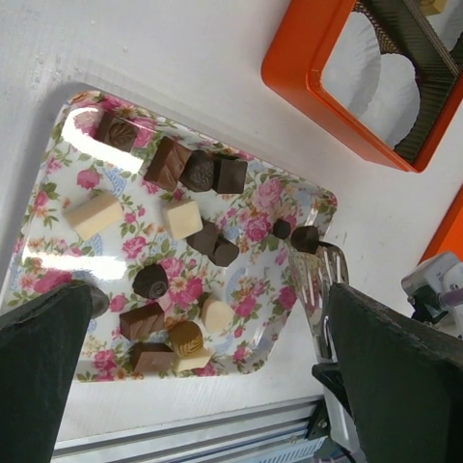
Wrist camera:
If the robot picked up the flowered tray @ (85, 169), would it need to carry it left or right to reach the chocolate @ (168, 164)? -> right
do the fingertips overshoot the chocolate @ (168, 164) when the gripper goes 7.3cm forward? Reply YES or NO. -> NO
